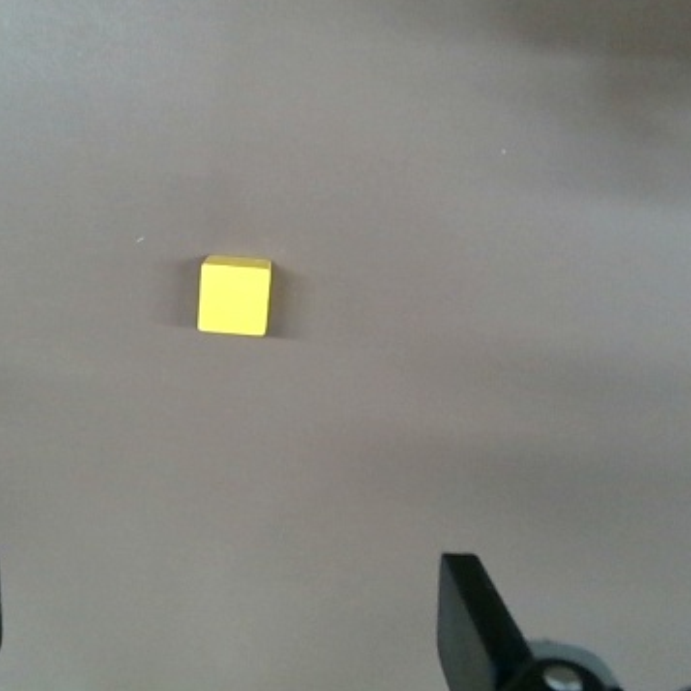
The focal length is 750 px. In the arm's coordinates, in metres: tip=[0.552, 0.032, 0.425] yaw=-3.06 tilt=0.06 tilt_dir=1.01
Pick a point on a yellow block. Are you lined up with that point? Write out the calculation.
Yellow block: at (235, 287)
Going straight down, the gripper lands at: (277, 284)
Offset right in the picture: about -0.029 m
Offset up in the picture: about 0.004 m
Picture right, in the arm's axes = (cos(yaw), sin(yaw)) = (cos(-3.06), sin(-3.06)) = (-0.997, -0.082)
Picture up, in the arm's axes = (-sin(yaw), cos(yaw)) = (0.082, -0.997)
Move = offset right * picture right + offset up * picture up = -0.029 * (-0.997, -0.082) + 0.004 * (0.082, -0.997) = (0.029, -0.002) m
Target = tip + move = (0.552, 0.032) + (0.029, -0.002) = (0.581, 0.030) m
Distance to move = sqrt(0.029^2 + (-0.002)^2) = 0.029 m
Lined up (within 0.02 m)? 0.029 >= 0.02, so no
